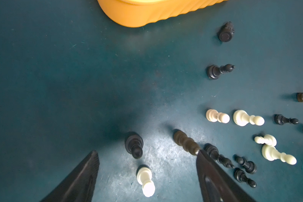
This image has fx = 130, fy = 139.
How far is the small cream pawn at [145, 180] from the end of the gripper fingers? 2.0 inches
